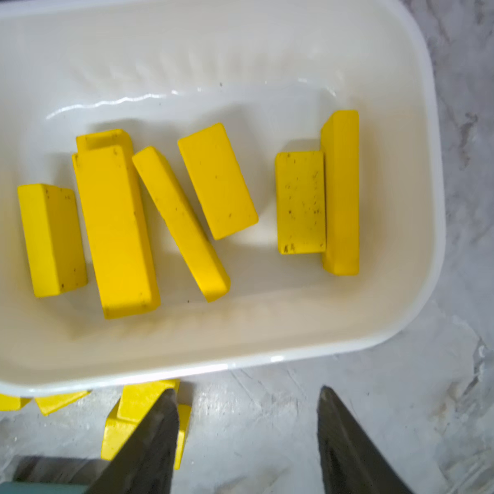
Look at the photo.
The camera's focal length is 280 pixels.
Operator: For someone facing the lens head-on, which arm, left or right, would have to reach across their body to touch the white bin at pixel (158, 372)? Format: JSON
Robot: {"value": "left"}
Operator: To move the white bin at pixel (158, 372) off the picture by the shortest route, should it be slid left or right? Format: JSON
Robot: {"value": "left"}
